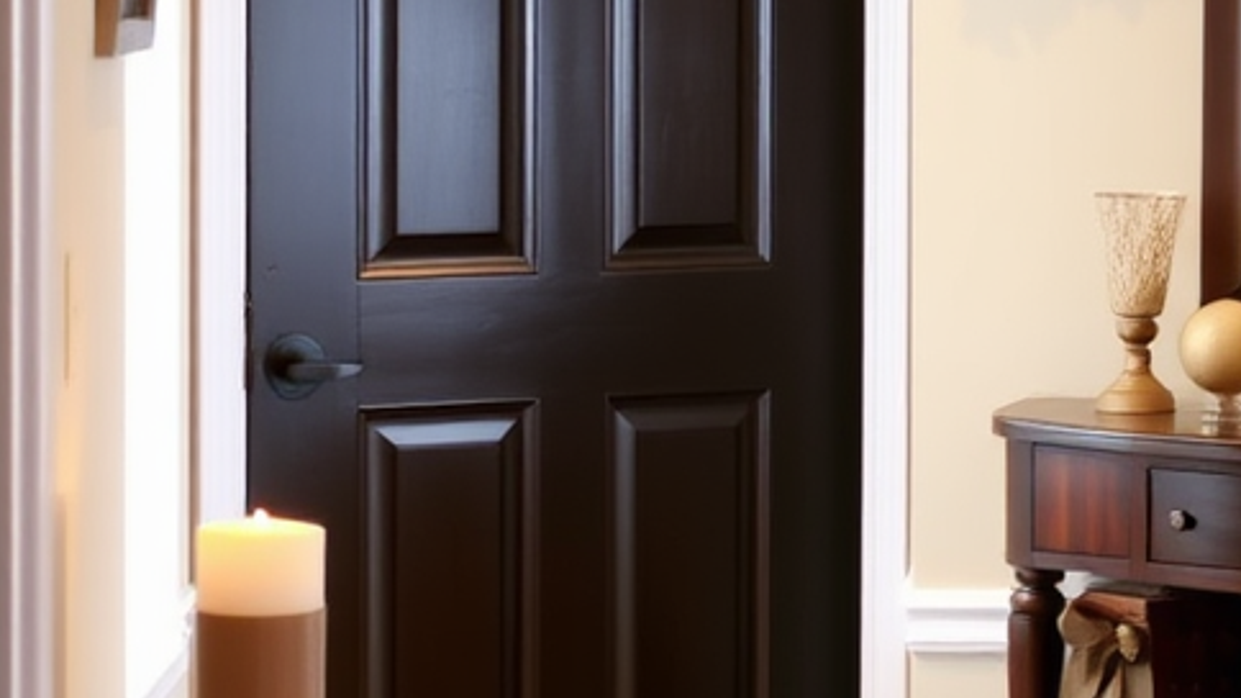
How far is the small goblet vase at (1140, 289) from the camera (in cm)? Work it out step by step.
Edges: (1140, 192), (1134, 415)
Physical size ~ 27.5 cm
Apparent size = sqrt((1140 - 1134)**2 + (415 - 192)**2) = 223 px
Focal length ~ 3620 px
Depth = focal length * physical size / apparent size = 3620 * 27.5 / 223 = 446.4 cm
